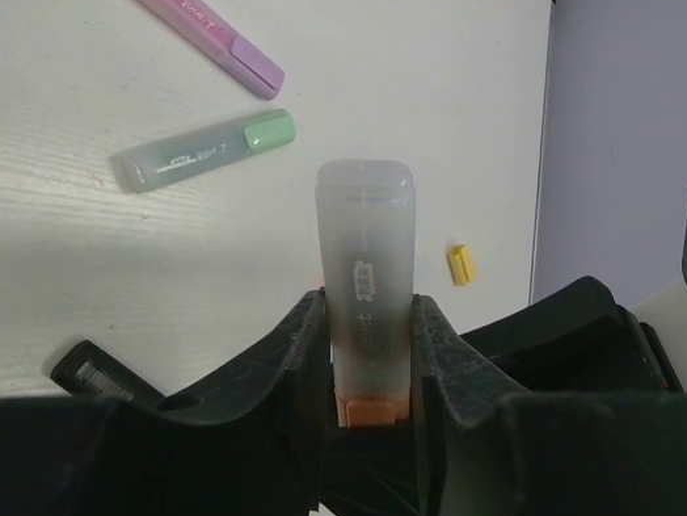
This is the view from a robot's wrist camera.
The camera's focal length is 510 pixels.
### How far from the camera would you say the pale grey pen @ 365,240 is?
11.9 cm

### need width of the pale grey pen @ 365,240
2.2 cm

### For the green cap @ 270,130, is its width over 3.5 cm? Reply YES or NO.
NO

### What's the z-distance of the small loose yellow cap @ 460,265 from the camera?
52.9 cm

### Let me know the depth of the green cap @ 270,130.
33.2 cm

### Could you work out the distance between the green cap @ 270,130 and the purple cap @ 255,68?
3.9 cm

